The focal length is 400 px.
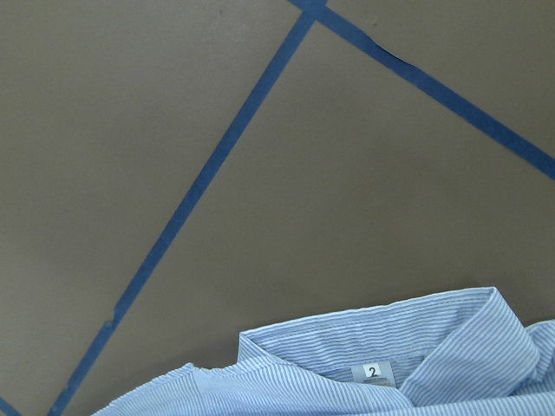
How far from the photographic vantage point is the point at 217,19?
0.872 ft

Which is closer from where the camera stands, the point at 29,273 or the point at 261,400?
the point at 261,400

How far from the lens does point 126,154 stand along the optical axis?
0.28m

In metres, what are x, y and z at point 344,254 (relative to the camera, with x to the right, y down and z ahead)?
(0.043, 0.031, 0.262)

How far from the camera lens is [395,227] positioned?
25.4cm

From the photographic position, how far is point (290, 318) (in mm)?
273

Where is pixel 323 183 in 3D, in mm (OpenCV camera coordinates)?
(29, -15, 261)

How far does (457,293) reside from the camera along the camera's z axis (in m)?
0.25

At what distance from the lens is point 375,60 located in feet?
0.81

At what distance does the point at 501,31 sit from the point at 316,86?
0.11 metres

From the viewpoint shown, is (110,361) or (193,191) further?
(110,361)

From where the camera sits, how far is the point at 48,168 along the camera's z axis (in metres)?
0.30

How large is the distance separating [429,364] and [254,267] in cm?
12.9

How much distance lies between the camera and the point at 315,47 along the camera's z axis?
0.835 ft

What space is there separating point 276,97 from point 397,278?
5.56 inches

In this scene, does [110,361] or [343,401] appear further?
[110,361]

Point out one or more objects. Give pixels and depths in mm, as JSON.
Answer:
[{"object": "size tag", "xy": [372, 371], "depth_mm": 264}]

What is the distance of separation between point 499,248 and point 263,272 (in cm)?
14.9
